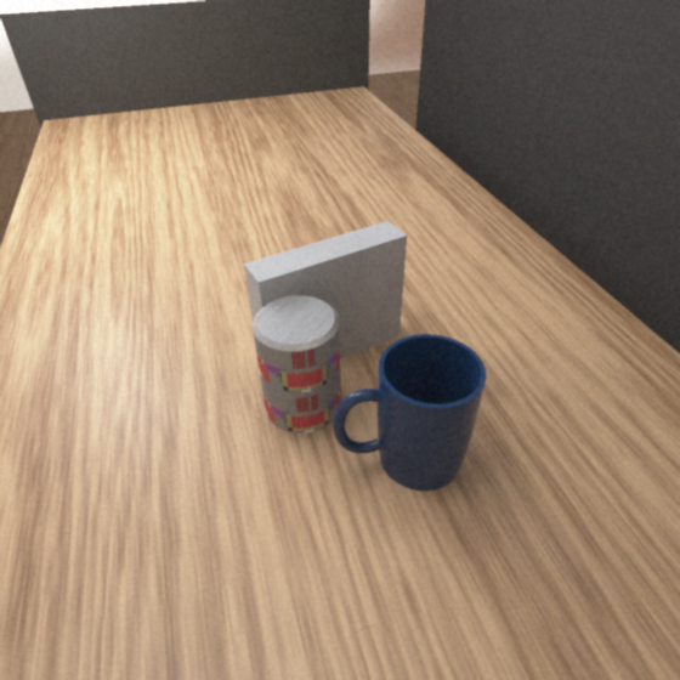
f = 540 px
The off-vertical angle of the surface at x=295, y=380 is 0 deg.
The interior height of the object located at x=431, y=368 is 10.4 centimetres.
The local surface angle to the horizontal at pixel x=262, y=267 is 0 deg.
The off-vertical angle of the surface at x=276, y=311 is 90 deg.
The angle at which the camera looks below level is 41 deg.
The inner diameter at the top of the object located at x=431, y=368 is 7.4 centimetres.
